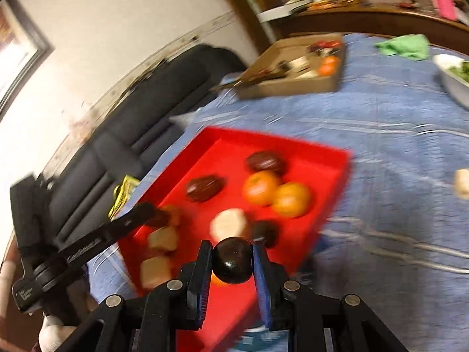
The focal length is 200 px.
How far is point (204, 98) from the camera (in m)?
1.096
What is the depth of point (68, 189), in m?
0.949
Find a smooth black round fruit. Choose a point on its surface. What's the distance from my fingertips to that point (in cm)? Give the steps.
Where the fingertips would meet: at (231, 249), depth ≈ 12.9 cm
Smooth black round fruit: at (234, 260), depth ≈ 10.9 cm
Forward = object depth - fingertip depth = 10.9 - 12.9 = -2.0 cm
Right of the fingertips ≈ 0.1 cm
Down from the fingertips ≈ 0.1 cm
Total distance = √(forward² + right² + down²) = √((-2.0)² + 0.1² + 0.1²) = 2.0 cm
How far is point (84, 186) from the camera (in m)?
0.976
